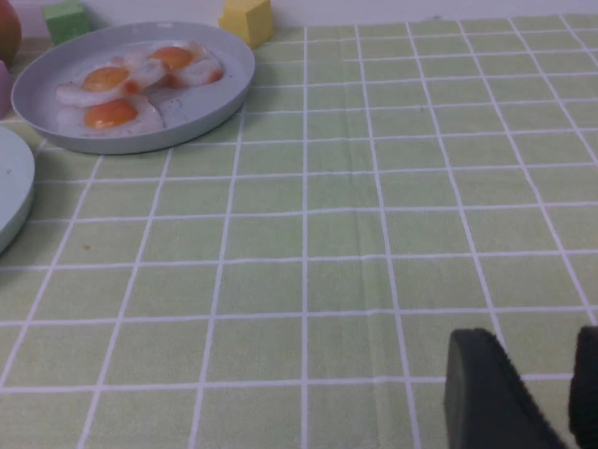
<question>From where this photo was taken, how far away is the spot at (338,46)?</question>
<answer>Depth: 51.2 cm.</answer>
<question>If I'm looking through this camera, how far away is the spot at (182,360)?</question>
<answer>The camera is 27.3 cm from the spot at (182,360).</answer>
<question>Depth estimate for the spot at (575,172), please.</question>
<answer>The camera is 36.4 cm from the spot at (575,172).</answer>
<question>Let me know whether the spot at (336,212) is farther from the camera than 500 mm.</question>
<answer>No.</answer>
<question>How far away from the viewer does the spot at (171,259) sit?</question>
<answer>Approximately 32.4 cm.</answer>
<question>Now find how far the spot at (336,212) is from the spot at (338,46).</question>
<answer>It's about 22.6 cm.</answer>
